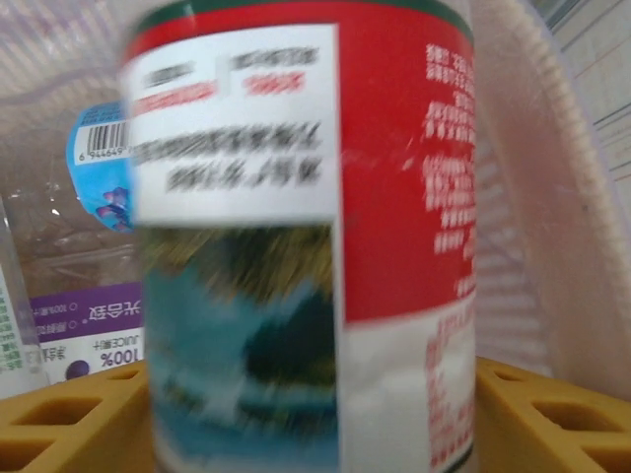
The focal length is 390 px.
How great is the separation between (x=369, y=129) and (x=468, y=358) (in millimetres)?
45

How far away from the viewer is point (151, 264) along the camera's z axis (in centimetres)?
6.4

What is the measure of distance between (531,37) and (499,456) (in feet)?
0.276

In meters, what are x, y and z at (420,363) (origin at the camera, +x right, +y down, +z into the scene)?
(0.017, 0.021, 0.062)

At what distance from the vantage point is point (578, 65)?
0.298 meters

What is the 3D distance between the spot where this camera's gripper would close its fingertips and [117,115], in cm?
10.1

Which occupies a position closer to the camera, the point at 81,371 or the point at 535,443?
the point at 535,443

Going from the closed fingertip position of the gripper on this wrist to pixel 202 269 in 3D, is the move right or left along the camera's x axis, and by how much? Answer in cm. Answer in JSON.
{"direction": "left", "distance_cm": 1.7}

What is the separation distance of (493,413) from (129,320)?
0.122 m

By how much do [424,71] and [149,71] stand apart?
4.4 cm

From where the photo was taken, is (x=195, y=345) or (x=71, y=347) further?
(x=71, y=347)

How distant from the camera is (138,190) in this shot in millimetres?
66

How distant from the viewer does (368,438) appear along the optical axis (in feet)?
0.195

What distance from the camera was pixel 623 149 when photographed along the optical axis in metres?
0.263

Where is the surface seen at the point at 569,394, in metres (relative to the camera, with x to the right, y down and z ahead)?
(0.048, 0.030, 0.071)

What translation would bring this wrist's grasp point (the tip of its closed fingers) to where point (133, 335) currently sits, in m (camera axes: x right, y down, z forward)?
(-0.066, 0.003, 0.046)

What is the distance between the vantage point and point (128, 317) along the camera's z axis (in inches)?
5.58

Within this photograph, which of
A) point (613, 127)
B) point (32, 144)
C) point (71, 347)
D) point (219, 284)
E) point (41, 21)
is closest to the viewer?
point (219, 284)

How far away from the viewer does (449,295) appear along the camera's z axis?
6.5 cm

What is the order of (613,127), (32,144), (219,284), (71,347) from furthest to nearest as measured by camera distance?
(613,127) > (32,144) > (71,347) > (219,284)

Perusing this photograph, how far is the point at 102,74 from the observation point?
139mm

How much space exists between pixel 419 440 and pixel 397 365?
0.014m

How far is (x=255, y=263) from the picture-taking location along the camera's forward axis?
56 millimetres

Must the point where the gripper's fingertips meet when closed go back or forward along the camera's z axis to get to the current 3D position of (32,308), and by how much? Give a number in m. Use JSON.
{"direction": "forward", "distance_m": 0.035}

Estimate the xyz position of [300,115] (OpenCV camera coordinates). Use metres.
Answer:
(-0.002, -0.017, 0.056)

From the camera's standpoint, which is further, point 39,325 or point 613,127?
point 613,127

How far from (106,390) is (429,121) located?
7.5 centimetres
